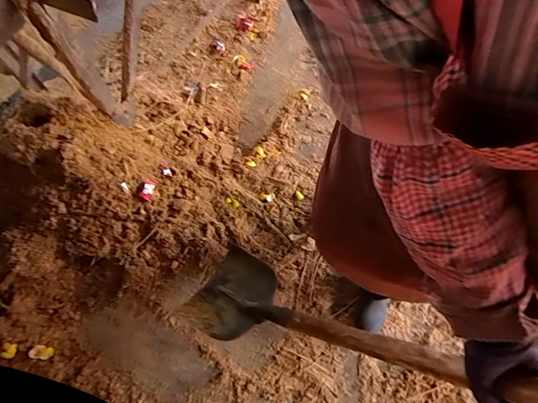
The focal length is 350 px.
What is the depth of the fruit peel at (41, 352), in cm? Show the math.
Edge pixels: (28, 351), (53, 353)
Actual span ~ 7.8 cm
Span in pixels = sqrt((53 - 28)**2 + (353 - 351)**2) = 25 px
Distance = focal length * actual span / span in pixels = 350 * 7.8 / 25 = 109.2 cm
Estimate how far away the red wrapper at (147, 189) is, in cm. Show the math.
Edge pixels: (150, 180), (144, 200)
Actual span ~ 7.0 cm
Span in pixels = sqrt((150 - 144)**2 + (200 - 180)**2) = 21 px
Distance = focal length * actual span / span in pixels = 350 * 7.0 / 21 = 116.7 cm
